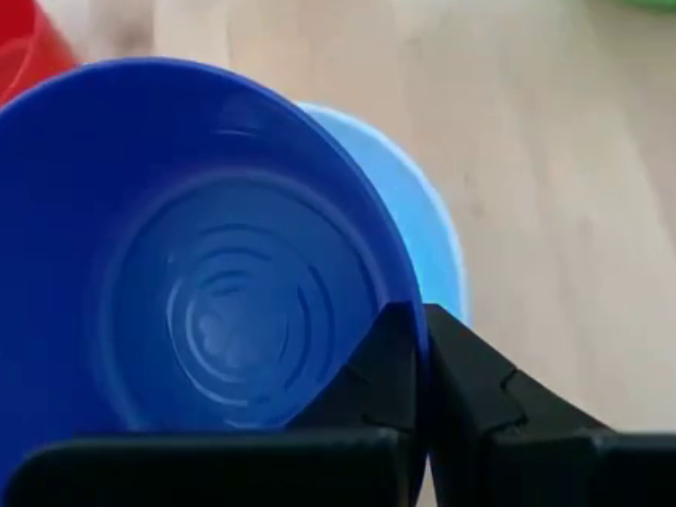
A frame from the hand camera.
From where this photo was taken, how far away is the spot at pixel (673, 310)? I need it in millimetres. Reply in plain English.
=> Looking through the camera, the spot at pixel (673, 310) is about 192 millimetres away.
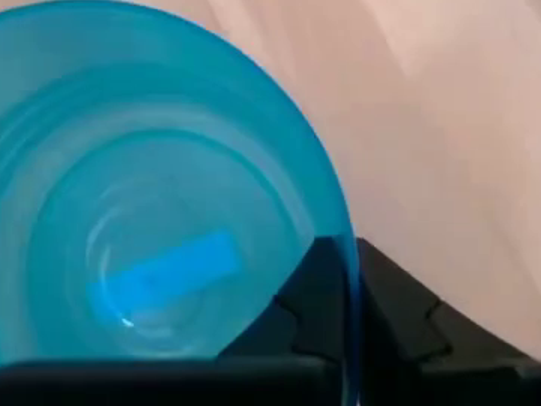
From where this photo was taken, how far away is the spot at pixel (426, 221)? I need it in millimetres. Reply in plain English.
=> Looking through the camera, the spot at pixel (426, 221) is about 196 millimetres away.
